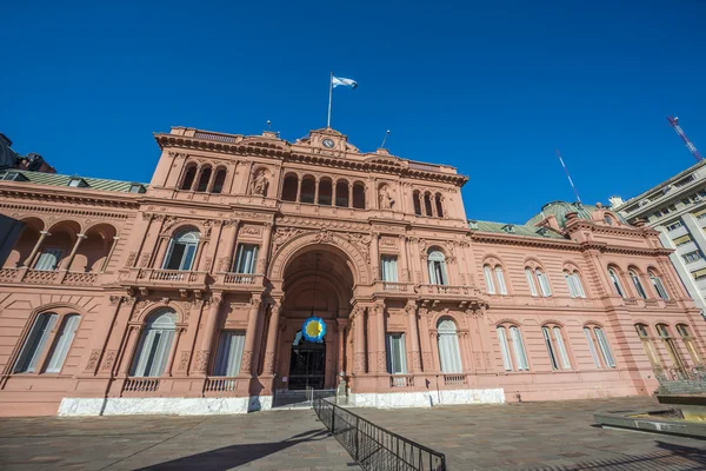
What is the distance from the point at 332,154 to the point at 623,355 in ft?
88.9

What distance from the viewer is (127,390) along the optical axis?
14.0m

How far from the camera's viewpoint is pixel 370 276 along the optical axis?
1933 cm

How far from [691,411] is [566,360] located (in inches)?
532

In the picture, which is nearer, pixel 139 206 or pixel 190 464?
pixel 190 464

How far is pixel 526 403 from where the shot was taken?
17859 mm

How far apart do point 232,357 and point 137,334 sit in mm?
4996

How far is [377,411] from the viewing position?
14586mm

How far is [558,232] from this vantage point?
2816 cm

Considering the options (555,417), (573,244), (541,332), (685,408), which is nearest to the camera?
(685,408)

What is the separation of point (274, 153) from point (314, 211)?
5.58 meters

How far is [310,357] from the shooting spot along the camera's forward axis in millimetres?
23234

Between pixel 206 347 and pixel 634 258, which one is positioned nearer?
pixel 206 347

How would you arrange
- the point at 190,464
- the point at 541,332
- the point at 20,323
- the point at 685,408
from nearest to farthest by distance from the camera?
the point at 190,464, the point at 685,408, the point at 20,323, the point at 541,332

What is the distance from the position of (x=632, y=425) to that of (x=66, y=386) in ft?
77.9

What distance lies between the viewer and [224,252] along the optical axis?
17.9 metres

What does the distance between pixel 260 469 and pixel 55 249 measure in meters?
21.0

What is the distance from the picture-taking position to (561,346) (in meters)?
21.4

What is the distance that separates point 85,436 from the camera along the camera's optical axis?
31.2 ft

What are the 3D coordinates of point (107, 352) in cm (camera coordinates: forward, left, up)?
(1445, 1237, -590)

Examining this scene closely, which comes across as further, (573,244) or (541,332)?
(573,244)

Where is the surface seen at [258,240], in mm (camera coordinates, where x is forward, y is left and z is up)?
(18781, 6210, -347)

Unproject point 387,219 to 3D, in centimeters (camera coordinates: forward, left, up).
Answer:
(2088, -253, 116)
